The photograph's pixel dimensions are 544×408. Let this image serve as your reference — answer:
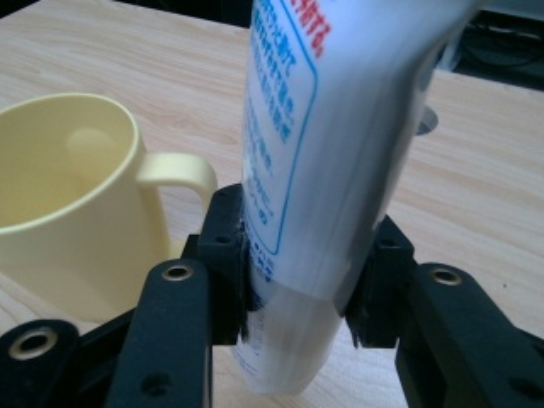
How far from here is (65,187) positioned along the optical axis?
0.680 feet

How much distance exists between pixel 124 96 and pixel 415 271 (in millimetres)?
349

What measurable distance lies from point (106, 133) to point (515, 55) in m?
1.88

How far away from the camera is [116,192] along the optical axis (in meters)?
0.14

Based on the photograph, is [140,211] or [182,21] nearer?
[140,211]

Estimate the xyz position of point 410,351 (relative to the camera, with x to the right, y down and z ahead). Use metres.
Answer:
(0.028, 0.030, 0.076)

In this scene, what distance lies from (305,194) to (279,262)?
0.69 inches

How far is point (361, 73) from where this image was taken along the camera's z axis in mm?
47

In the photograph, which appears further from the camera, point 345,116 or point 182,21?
point 182,21

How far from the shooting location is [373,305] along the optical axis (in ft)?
0.27

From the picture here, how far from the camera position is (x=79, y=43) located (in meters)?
0.43

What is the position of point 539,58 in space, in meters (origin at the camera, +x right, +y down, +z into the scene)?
(1.111, -0.604, 1.562)

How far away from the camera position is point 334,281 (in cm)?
7.3

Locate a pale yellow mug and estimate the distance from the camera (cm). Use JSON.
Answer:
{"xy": [45, 204], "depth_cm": 20.1}

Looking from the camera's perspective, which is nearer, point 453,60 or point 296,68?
point 296,68

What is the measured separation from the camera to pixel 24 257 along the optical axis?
0.14 metres

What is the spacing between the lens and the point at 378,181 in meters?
0.06

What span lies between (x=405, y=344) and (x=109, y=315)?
16.9cm

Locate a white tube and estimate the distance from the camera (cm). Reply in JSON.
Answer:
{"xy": [317, 145], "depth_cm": 5.4}
